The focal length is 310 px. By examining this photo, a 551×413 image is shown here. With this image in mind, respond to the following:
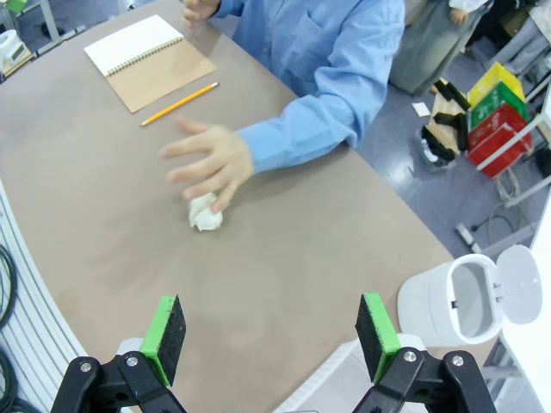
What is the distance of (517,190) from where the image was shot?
1.876 meters

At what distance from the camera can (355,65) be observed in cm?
49.8

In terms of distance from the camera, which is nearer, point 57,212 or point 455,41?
point 57,212

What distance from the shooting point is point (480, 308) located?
0.433m

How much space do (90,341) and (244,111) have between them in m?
0.491

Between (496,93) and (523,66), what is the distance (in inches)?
41.40

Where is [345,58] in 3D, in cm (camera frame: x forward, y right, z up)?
(50.5, 12.6, 28.0)

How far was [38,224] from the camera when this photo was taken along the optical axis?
16.85 inches

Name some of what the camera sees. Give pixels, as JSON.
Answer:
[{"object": "paper ball", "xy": [205, 212]}]

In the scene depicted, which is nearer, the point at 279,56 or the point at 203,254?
the point at 203,254

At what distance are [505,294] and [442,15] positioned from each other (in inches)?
66.26

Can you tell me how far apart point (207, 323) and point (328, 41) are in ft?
1.851

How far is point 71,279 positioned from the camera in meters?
0.411

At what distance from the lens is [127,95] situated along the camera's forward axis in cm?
55.2

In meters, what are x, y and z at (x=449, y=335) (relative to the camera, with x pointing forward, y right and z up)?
(0.366, 0.243, -0.169)

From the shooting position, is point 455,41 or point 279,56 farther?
point 455,41

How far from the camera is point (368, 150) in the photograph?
174.8 cm

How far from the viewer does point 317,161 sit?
0.573 meters
